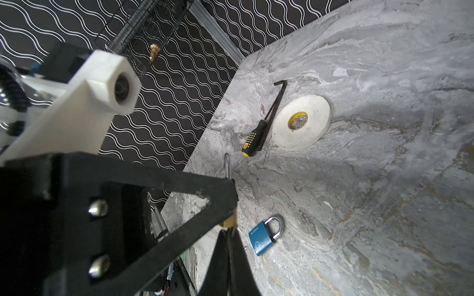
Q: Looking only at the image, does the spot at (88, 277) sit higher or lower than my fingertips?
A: lower
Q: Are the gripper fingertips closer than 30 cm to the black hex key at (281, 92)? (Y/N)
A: N
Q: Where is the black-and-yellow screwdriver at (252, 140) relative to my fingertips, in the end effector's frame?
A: 5.9 cm to the right, 7.9 cm down and 28.3 cm forward
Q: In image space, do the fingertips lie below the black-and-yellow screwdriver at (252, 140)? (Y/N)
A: Y
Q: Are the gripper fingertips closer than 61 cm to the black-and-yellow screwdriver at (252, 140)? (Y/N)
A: Y
